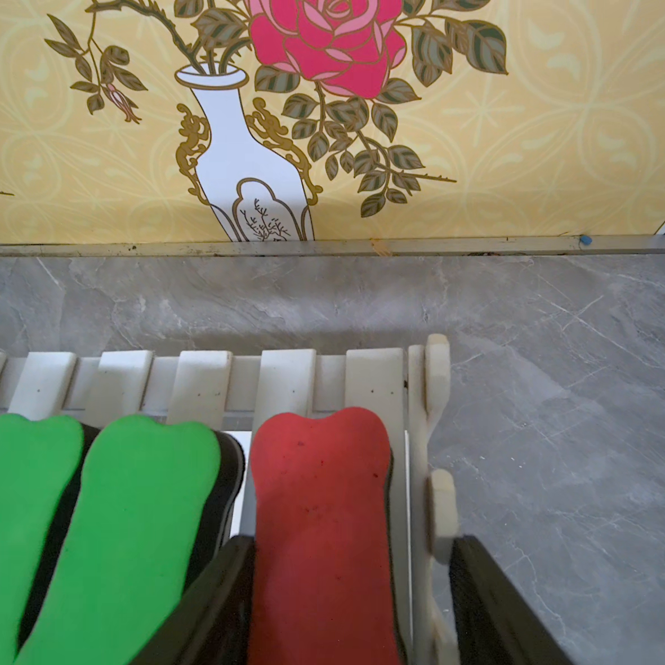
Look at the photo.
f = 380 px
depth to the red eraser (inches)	3.5
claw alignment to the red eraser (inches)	left by 0.3 / up by 0.5
